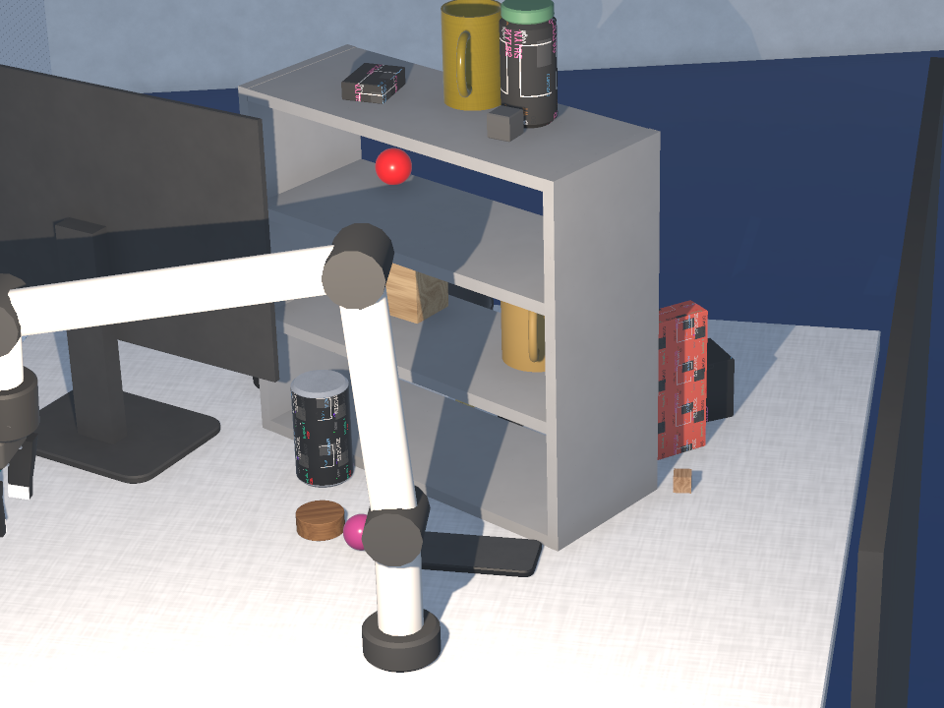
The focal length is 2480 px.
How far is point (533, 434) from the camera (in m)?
2.912
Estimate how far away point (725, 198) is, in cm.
540.7
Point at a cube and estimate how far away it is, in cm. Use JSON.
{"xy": [504, 123], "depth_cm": 260.1}
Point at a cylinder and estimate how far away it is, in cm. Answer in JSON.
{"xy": [320, 520], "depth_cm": 272.9}
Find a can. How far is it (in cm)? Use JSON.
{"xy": [322, 428], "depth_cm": 280.0}
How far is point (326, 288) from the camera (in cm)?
231.6
